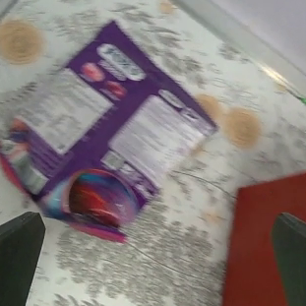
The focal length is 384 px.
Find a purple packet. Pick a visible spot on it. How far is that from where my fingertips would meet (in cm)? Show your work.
Where the fingertips would meet: at (155, 222), depth ≈ 14.9 cm
Purple packet: at (104, 135), depth ≈ 30.1 cm
Ahead = object depth - fingertip depth = 30.1 - 14.9 = 15.2 cm
Right of the fingertips ≈ -4.4 cm
Down from the fingertips ≈ -5.0 cm
Straight-line distance = √(ahead² + right² + down²) = √(15.2² + (-4.4)² + (-5.0)²) = 16.6 cm
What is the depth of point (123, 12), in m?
0.350
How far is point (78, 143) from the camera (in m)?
0.295
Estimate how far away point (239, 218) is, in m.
0.336
